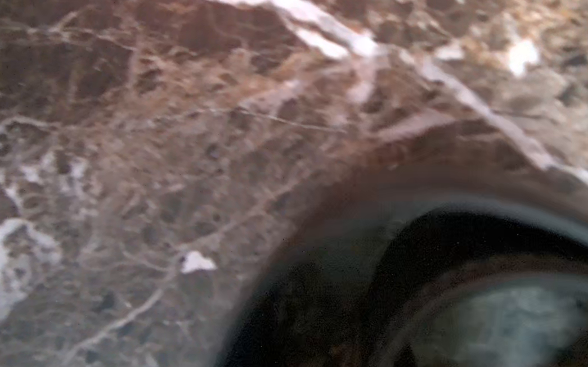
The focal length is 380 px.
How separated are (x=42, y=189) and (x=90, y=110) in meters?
0.03

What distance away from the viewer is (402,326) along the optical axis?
0.08 meters

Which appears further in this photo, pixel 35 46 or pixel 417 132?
pixel 35 46

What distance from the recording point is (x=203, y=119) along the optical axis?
0.368 feet

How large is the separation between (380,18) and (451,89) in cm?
2.6

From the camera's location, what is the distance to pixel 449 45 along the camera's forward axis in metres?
0.09

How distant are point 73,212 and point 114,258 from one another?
1.8cm

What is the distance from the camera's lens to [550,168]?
0.280ft

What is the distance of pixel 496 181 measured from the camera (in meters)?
0.09

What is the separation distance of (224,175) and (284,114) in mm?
23

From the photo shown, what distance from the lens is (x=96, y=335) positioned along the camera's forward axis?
0.13m

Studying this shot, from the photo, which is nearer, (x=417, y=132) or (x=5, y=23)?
(x=417, y=132)

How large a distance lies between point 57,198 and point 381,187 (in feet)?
0.31

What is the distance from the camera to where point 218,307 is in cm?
11.6

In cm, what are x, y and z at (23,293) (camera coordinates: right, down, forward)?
(-7.6, 2.8, 13.5)

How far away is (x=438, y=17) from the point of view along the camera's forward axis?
3.52 inches

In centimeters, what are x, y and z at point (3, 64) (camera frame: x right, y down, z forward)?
(-8.5, -3.5, 13.0)

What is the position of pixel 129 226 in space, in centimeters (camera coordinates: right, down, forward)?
(-4.4, 1.0, 12.2)

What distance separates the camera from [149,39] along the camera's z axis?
115 mm

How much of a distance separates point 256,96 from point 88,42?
54 millimetres

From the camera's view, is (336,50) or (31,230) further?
(31,230)
